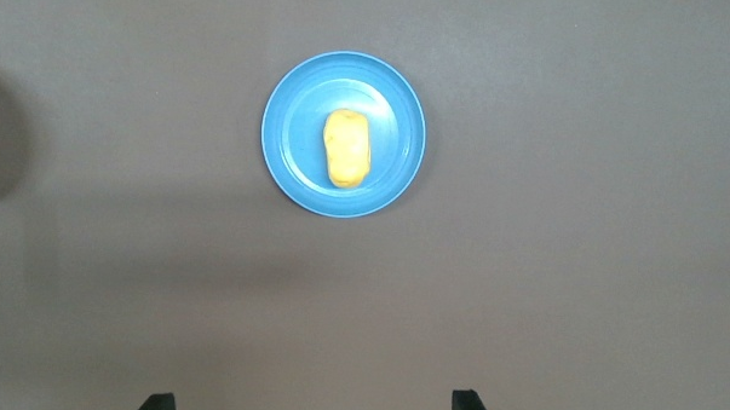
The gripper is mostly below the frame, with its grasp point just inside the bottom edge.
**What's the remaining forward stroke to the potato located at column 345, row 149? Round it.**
Approx. 39 cm.

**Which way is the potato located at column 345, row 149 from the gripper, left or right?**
Right.

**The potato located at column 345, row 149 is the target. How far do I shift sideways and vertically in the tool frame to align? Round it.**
1 cm right / 11 cm up.

